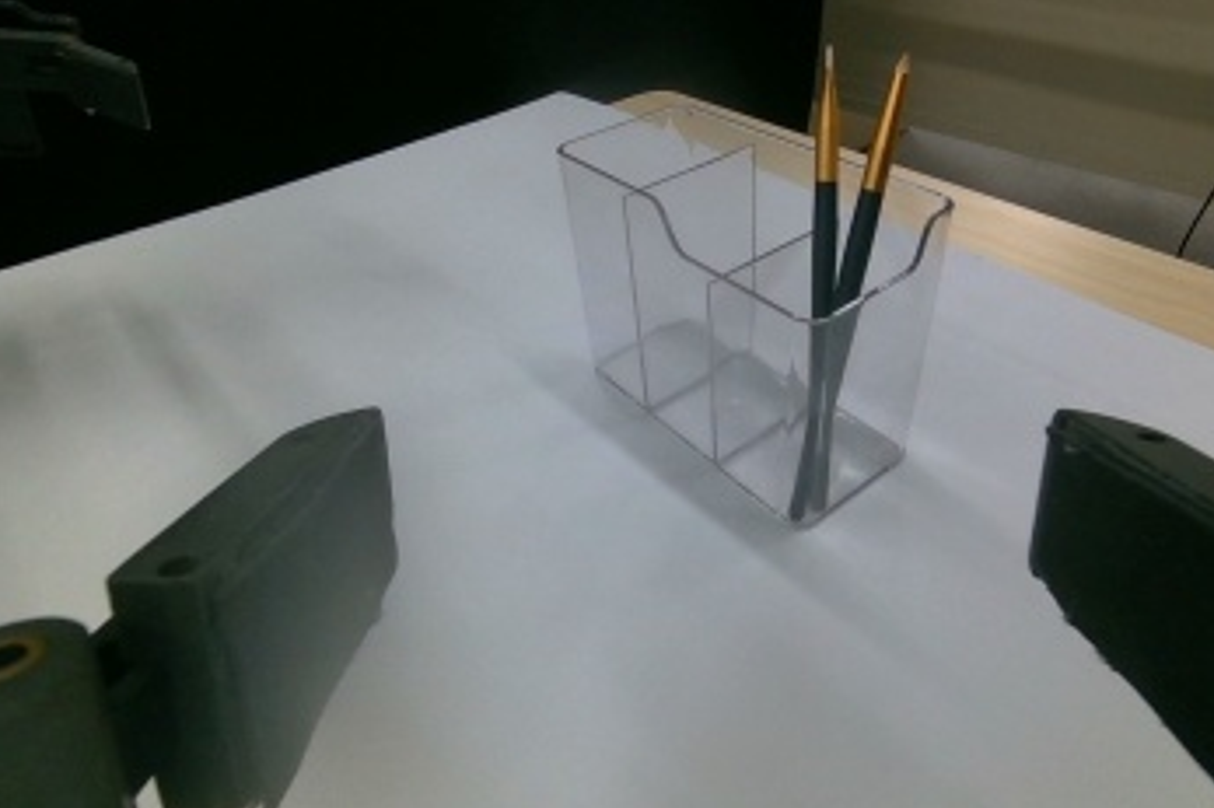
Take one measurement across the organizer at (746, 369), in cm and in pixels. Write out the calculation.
Physical span ≈ 13.1 cm
Edge pixels: (577, 262), (918, 368)
Span in pixels = √((918 − 577)² + (368 − 262)²) = 357 px
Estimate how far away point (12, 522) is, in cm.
29.0
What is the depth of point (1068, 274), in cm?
39.3
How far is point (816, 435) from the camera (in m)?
0.229
